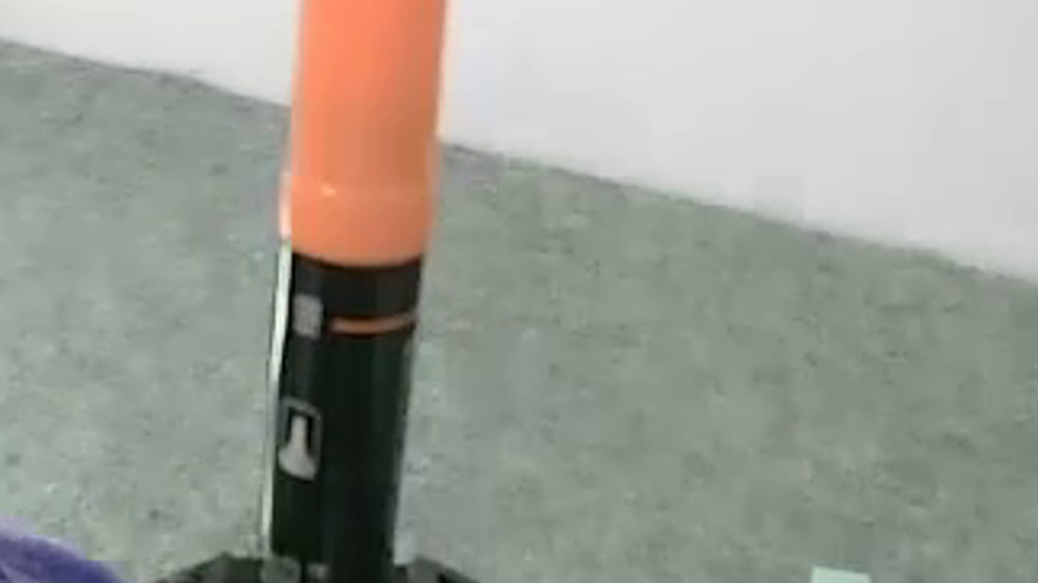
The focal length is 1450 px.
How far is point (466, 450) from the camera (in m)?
0.462
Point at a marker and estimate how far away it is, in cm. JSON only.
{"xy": [370, 59], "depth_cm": 10.7}
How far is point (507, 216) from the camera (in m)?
0.541
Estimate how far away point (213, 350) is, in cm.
50.2
